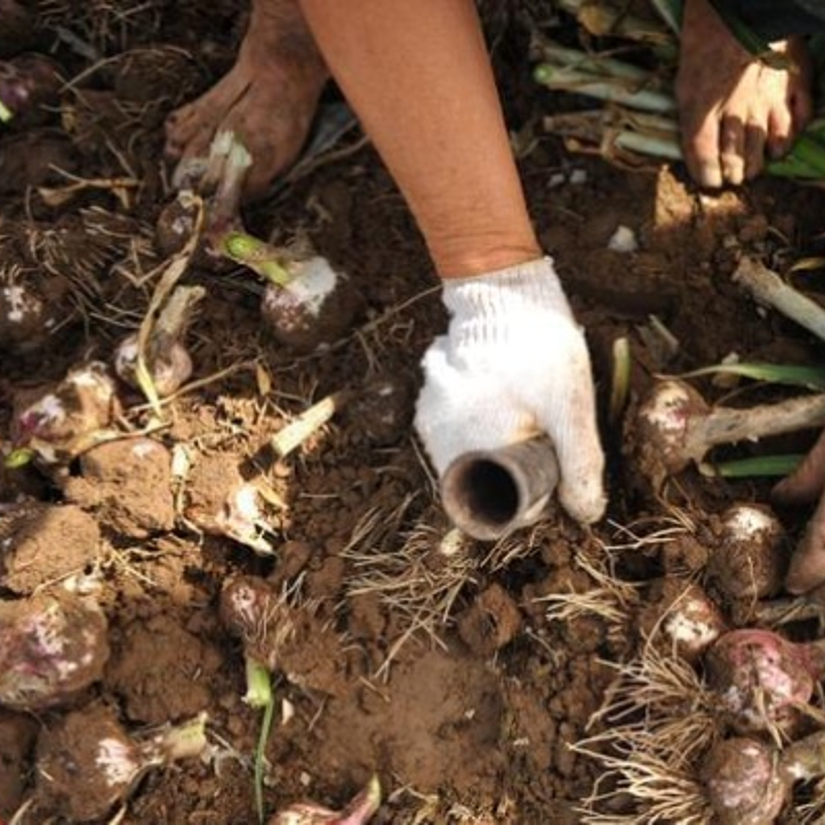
### open gripper how much for the dirt-covered garlic at [762, 679]?
Options: 5.2 centimeters | 7.3 centimeters
5.2 centimeters

### How far should the jaws open to grab the white cotton glove?
Options: 9.3 centimeters | 4.6 centimeters
9.3 centimeters

